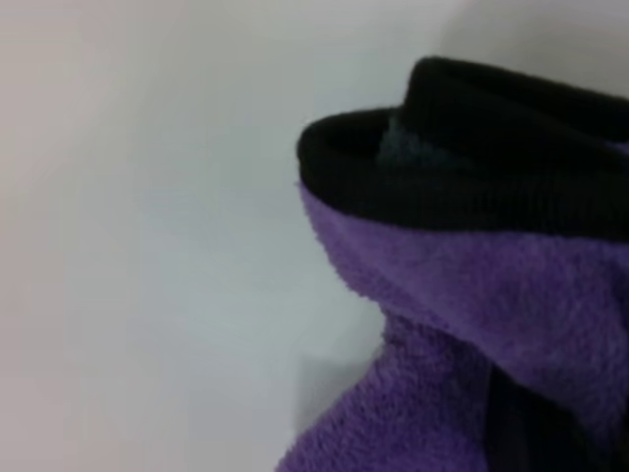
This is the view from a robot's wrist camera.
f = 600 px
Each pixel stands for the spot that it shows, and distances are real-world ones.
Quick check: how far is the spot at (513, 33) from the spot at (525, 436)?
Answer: Measured in 3D, the distance from the spot at (513, 33) to the spot at (525, 436) is 0.089 metres.
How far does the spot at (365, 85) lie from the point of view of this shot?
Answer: The camera sees the spot at (365, 85) at a depth of 0.147 metres.
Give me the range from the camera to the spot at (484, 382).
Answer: Seen from the camera, the spot at (484, 382) lies at a depth of 0.123 metres.
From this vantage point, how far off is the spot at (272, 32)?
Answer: From where the picture was taken, the spot at (272, 32) is about 0.152 metres away.
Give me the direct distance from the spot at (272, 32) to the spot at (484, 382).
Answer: The direct distance between the spot at (272, 32) and the spot at (484, 382) works out to 0.097 metres.
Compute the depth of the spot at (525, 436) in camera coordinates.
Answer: The camera depth at the spot at (525, 436) is 0.093 metres.
